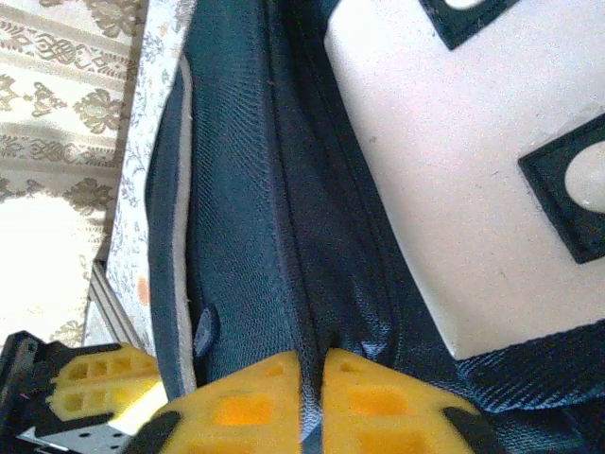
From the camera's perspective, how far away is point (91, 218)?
0.620 meters

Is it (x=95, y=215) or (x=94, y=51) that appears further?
(x=95, y=215)

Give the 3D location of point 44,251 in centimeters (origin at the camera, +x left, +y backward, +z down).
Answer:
(42.5, -59.6, 4.0)

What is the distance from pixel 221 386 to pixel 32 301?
712 millimetres

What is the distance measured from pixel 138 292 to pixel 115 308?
10.1cm

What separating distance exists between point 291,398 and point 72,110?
608 mm

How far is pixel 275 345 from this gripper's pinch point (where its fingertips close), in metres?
0.036

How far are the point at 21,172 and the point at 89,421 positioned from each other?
47.6 cm

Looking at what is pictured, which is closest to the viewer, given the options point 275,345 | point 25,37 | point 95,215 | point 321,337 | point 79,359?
point 321,337

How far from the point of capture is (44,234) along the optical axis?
0.584m

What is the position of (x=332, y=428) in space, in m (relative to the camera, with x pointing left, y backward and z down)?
(-0.004, -0.058, 0.032)

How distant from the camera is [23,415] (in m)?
0.200

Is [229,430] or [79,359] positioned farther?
[79,359]

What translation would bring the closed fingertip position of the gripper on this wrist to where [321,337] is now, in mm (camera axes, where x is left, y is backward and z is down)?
(-3, -6, -6)

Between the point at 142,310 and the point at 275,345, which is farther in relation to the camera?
the point at 142,310

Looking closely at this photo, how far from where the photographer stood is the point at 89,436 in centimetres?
20.3

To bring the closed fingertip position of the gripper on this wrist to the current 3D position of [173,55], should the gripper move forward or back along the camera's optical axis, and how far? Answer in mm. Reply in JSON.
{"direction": "forward", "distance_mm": 328}

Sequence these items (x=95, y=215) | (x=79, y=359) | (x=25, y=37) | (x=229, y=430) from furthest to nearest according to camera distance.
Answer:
(x=95, y=215)
(x=25, y=37)
(x=79, y=359)
(x=229, y=430)

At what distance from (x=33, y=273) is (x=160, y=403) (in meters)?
0.521

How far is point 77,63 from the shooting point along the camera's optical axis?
1.673 feet

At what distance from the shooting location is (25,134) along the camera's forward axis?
20.02 inches

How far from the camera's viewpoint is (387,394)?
0.231 ft

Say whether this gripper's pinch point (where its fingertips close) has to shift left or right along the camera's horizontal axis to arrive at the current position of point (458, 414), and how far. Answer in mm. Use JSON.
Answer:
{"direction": "right", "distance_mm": 24}

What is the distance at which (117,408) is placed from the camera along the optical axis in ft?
0.675

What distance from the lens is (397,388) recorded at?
0.229 ft

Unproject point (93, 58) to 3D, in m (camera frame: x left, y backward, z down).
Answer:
(0.301, -0.518, -0.239)

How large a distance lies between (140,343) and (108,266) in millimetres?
163
